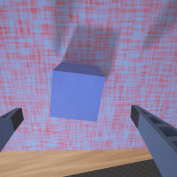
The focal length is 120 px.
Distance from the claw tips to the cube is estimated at two centimetres.
